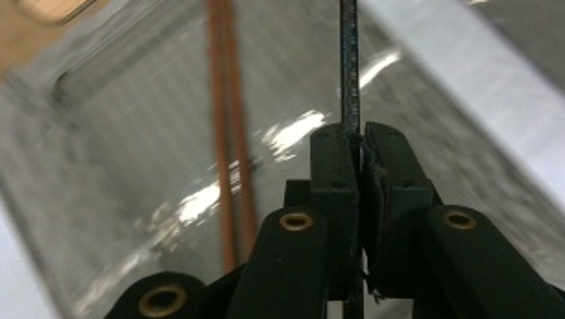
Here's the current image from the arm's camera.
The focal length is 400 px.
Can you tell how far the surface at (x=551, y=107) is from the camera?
about 7.5 inches
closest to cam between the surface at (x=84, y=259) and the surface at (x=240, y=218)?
the surface at (x=84, y=259)
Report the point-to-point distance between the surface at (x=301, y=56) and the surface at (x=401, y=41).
about 2.2 inches
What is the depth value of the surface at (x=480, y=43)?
about 8.1 inches
